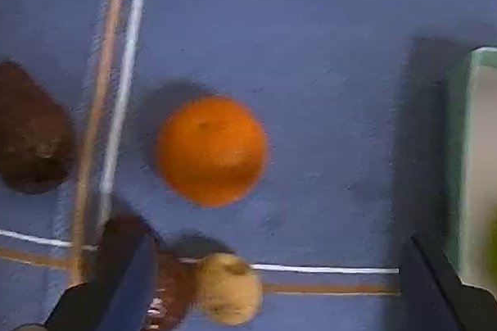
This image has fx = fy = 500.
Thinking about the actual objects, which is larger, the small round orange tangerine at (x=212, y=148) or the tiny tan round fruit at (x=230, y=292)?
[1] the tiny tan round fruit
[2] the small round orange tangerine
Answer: 2
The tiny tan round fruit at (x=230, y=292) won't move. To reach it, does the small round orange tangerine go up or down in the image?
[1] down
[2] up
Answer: 1
